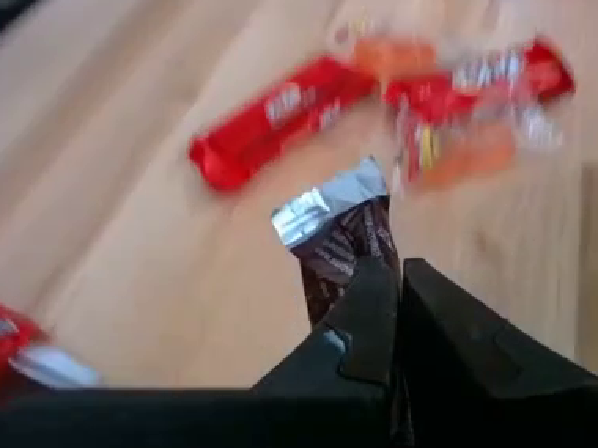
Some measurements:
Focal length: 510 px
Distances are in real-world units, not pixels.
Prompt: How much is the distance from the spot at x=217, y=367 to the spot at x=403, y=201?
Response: 9.0 cm

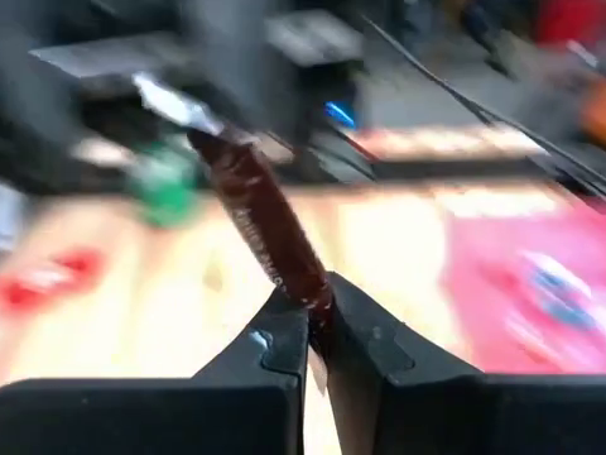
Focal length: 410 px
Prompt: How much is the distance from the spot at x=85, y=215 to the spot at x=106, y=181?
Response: 6.4 cm

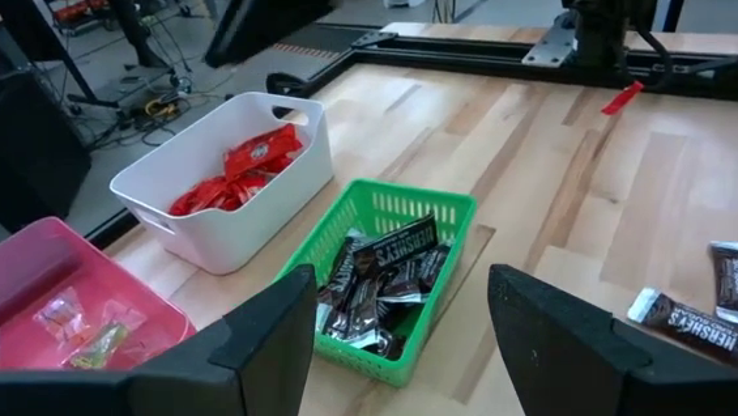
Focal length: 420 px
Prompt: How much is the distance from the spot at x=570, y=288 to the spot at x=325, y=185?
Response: 26.6 cm

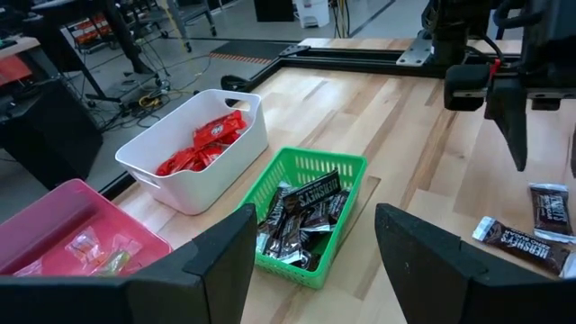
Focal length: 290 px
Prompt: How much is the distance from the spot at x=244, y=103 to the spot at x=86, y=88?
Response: 370.1 cm

